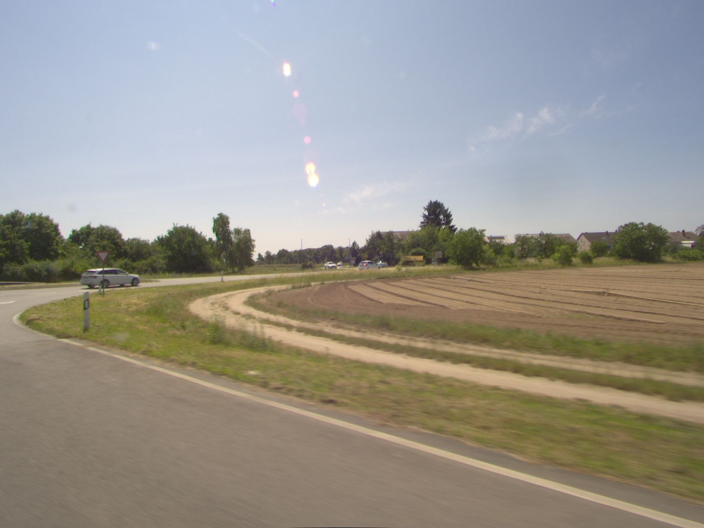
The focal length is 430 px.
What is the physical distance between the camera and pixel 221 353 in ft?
26.3

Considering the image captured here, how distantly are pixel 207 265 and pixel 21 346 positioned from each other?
72.4 metres

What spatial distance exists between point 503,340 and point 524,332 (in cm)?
101

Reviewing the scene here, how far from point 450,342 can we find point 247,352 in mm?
4820

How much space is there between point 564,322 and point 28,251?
2819 inches

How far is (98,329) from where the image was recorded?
10526 mm

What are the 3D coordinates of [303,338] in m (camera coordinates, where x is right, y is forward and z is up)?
(-1.25, 11.03, -1.84)

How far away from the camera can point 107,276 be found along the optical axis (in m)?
32.9

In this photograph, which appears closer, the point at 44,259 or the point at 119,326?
the point at 119,326

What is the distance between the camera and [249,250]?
72.7 meters

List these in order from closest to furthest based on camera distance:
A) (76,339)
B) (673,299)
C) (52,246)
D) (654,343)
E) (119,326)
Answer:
(654,343)
(76,339)
(119,326)
(673,299)
(52,246)

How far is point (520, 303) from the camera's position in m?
19.3

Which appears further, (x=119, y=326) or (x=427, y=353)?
(x=119, y=326)

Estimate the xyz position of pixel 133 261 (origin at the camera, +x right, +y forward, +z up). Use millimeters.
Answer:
(-39041, 75850, 508)

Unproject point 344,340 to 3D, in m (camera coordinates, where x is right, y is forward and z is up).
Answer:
(-0.19, 10.50, -1.80)

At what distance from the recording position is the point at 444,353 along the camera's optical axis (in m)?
8.59

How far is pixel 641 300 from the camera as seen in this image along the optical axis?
805 inches

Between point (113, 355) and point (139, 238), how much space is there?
7765 cm

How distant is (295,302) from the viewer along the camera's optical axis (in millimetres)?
19712

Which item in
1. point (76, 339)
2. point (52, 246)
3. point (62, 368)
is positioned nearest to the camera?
point (62, 368)

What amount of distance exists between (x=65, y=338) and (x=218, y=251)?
208ft

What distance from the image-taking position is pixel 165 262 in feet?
246

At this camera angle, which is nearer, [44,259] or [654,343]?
[654,343]
